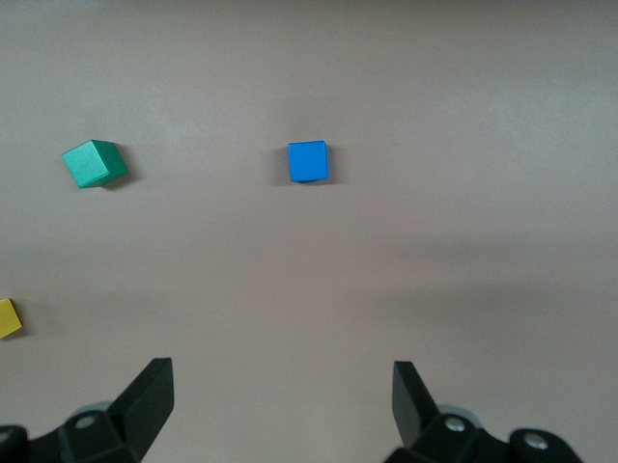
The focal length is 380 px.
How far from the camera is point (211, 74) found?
0.512 m

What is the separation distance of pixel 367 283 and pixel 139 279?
1.126 ft

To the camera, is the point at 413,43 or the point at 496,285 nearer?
the point at 413,43

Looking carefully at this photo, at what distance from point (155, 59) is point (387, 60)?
31.7 cm

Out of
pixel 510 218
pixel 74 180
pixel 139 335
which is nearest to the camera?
pixel 74 180

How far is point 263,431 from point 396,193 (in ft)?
1.432

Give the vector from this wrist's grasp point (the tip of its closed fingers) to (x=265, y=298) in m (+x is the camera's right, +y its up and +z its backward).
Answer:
(-0.059, -0.039, -0.401)

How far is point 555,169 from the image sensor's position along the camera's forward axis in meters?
0.527

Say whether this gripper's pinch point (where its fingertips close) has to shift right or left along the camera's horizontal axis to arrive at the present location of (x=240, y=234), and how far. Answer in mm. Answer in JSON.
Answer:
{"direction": "left", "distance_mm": 92}

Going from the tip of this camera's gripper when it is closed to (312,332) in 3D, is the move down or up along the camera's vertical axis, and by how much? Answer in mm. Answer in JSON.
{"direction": "down", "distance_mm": 93}

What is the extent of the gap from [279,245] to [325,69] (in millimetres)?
254

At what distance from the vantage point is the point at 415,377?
130 millimetres

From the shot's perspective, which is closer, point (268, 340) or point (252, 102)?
point (252, 102)

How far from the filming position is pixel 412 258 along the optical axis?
55.1 centimetres

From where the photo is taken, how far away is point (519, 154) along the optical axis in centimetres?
52.4

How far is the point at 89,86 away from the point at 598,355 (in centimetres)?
85.3

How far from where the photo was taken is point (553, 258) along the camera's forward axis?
1.801 feet

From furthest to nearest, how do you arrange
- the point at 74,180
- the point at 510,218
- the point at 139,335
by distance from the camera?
the point at 139,335
the point at 510,218
the point at 74,180

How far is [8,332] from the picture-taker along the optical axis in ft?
1.818

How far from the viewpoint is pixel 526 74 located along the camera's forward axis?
19.93 inches

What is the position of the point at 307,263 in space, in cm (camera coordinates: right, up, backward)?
(-0.6, -4.6, -55.4)

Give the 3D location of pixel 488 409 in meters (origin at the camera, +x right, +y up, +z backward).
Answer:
(0.283, -0.283, -0.593)

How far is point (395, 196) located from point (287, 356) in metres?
0.295

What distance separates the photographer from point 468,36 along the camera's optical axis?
0.499 metres

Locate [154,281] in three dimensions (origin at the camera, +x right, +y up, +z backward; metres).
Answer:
(-0.238, -0.073, -0.562)

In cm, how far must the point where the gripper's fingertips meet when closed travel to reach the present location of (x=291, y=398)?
47.8

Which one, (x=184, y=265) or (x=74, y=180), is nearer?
(x=74, y=180)
